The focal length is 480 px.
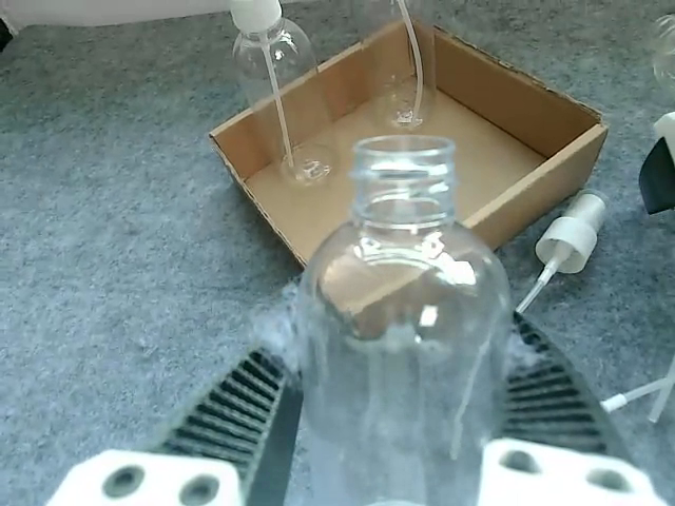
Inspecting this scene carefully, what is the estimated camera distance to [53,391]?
250 millimetres

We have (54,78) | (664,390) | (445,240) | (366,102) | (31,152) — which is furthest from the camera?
(54,78)

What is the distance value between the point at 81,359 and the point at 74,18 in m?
0.386

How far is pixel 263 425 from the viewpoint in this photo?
0.308 ft

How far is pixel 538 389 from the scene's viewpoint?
0.095 m

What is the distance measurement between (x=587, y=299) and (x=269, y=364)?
0.173m

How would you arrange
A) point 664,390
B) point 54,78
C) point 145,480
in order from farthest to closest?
point 54,78 → point 664,390 → point 145,480

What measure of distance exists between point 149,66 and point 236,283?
253mm

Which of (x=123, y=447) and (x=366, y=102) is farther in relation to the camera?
(x=366, y=102)

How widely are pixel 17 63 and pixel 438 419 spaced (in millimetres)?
540

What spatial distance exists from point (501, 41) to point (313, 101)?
0.167m

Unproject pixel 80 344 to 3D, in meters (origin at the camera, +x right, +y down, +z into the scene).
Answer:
(-0.141, 0.051, 0.264)

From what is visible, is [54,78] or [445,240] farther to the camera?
[54,78]

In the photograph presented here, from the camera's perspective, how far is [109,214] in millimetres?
318

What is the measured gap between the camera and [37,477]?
0.226 m

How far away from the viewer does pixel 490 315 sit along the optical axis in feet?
0.331

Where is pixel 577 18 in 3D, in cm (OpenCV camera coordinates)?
(16.8, -16.3, 33.3)

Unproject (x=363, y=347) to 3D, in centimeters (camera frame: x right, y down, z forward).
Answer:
(0.6, 2.0, 10.0)

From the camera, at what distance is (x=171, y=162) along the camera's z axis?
33.5cm

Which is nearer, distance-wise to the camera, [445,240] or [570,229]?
[445,240]

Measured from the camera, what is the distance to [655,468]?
0.587 feet

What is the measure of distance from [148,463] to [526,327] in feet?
0.272

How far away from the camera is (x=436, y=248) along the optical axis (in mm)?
101
